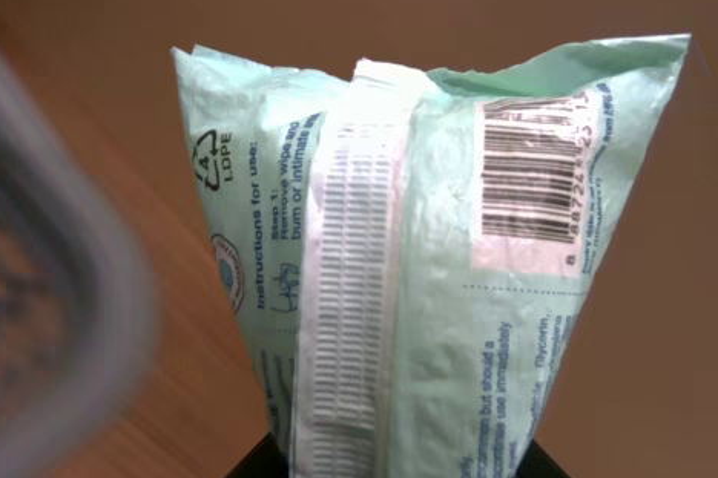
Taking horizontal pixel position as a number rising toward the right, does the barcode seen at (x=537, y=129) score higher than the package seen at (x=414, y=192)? yes
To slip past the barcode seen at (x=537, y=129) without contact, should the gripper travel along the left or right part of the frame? left
